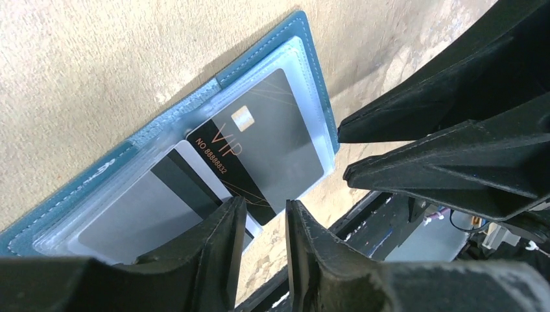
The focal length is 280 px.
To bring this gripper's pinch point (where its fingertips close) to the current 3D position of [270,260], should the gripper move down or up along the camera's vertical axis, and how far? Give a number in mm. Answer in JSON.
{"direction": "down", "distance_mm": 56}

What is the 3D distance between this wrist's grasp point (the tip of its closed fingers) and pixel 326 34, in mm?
100

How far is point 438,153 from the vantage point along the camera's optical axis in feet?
0.38

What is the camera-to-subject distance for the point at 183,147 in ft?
0.39

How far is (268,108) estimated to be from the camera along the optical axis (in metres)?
0.13

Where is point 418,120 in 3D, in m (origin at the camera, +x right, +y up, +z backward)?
(0.076, 0.020, -0.151)

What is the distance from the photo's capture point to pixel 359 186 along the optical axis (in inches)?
5.65

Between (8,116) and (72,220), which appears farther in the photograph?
(72,220)

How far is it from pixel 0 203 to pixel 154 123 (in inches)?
2.22

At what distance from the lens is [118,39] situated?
97 millimetres

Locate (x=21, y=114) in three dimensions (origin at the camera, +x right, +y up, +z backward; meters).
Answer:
(-0.082, 0.014, -0.089)

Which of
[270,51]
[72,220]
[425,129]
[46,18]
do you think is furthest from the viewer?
[425,129]

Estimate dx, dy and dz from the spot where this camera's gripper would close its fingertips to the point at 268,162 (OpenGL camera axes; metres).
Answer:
(0.002, 0.021, -0.002)

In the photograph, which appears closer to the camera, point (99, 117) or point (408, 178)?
point (99, 117)

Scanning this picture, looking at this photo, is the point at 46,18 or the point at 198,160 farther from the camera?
the point at 198,160

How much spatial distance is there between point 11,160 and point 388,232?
1.158 feet

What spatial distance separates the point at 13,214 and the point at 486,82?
0.668 feet

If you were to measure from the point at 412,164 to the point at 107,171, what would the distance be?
12.9 centimetres

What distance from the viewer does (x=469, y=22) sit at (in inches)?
10.68

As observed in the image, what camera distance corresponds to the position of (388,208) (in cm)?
32.3

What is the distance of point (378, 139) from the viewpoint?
16.2cm

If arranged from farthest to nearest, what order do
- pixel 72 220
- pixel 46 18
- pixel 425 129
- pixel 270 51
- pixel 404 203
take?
pixel 404 203 > pixel 425 129 > pixel 270 51 > pixel 72 220 > pixel 46 18

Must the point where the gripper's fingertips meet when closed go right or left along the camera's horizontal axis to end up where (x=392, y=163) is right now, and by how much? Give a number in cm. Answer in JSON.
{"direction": "right", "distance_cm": 5.9}

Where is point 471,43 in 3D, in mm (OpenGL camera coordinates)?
(86, 50, -123)

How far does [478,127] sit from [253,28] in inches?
4.09

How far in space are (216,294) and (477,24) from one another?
153 mm

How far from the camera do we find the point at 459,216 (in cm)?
59.0
